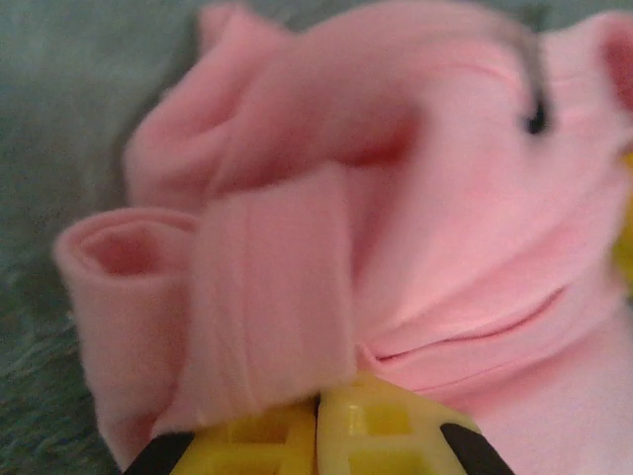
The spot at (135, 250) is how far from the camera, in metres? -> 0.069
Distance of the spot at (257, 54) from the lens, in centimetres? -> 8.2
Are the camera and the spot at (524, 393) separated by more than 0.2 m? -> no
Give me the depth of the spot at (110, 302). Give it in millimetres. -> 66
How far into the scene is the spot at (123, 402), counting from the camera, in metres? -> 0.070
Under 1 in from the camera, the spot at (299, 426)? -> no
